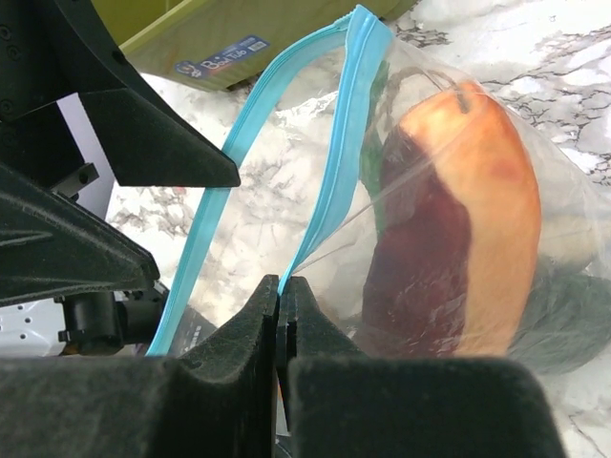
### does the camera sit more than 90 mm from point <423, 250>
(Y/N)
Y.

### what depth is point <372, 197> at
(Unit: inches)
6.5 in.

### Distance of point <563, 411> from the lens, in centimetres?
29.2 cm.

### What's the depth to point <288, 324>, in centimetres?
9.6 cm.

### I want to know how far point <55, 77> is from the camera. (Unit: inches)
7.4 in.

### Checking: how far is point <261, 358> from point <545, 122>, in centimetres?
32.4 cm.

